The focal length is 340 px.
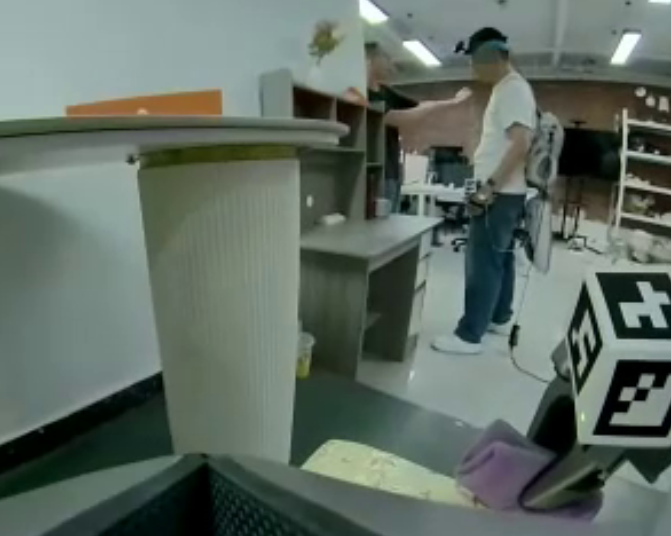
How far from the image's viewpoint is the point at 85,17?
0.592 meters

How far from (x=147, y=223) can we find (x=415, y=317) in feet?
5.333

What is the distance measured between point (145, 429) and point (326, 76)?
1.626 metres

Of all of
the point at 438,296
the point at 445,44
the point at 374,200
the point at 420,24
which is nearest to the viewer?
the point at 374,200

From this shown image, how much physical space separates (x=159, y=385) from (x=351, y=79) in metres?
1.731

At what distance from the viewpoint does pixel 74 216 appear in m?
0.654

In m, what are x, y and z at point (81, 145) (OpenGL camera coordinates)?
(-0.221, 0.119, -0.248)

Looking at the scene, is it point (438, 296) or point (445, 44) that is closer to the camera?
point (438, 296)

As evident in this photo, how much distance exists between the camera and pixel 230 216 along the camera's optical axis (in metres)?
0.481

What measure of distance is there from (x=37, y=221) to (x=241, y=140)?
0.564 m

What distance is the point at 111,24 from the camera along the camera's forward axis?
2.152 feet

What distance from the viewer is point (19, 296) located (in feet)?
1.812

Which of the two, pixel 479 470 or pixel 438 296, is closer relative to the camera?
pixel 479 470

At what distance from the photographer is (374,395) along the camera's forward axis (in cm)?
114.8

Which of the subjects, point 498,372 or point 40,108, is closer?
point 40,108

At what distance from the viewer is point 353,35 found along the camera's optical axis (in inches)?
69.40

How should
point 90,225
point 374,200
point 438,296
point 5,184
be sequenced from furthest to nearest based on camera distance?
point 438,296, point 374,200, point 90,225, point 5,184

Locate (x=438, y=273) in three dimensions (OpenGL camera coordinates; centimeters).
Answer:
(99.8, -5.1, -352.7)

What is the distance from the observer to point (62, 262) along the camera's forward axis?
643mm

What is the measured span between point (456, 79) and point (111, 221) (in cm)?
544.9

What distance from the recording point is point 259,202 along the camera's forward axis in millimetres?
502

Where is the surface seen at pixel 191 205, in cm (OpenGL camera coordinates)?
(-20.0, 9.4, -46.1)

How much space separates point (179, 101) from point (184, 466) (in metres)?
0.496
